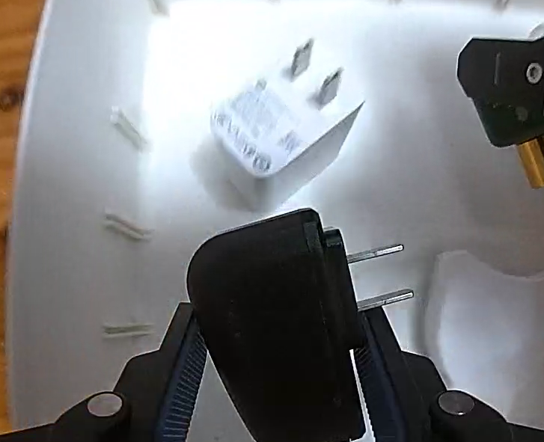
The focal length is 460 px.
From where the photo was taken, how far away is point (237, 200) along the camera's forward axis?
0.587 ft

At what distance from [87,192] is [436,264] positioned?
0.13m

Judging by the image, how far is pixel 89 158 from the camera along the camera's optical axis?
0.430 ft

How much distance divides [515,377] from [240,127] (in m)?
0.13

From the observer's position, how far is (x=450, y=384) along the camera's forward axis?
14.8 cm

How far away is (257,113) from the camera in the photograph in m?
0.13

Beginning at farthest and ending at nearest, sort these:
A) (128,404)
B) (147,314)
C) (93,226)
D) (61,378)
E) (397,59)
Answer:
1. (397,59)
2. (147,314)
3. (93,226)
4. (61,378)
5. (128,404)

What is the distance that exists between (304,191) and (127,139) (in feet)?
0.23

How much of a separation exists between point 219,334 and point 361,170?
9.7 cm

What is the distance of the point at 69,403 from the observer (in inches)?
4.23

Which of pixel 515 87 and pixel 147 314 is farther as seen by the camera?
pixel 147 314

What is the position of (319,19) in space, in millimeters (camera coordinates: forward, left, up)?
(194, -21, 91)

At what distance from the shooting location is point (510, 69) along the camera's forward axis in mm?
106

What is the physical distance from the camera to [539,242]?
176 mm

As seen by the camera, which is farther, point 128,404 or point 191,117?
point 191,117

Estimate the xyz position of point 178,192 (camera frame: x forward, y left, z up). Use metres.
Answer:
(0.179, 0.037, 0.011)

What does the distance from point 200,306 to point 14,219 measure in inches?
1.99

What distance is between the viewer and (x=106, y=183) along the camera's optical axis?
5.72 inches

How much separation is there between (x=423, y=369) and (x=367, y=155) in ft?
0.36

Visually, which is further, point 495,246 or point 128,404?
point 495,246

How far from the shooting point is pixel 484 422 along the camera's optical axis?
2.84 inches

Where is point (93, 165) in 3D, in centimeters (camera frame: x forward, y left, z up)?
(13.5, 5.5, 1.7)

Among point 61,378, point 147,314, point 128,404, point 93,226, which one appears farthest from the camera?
point 147,314
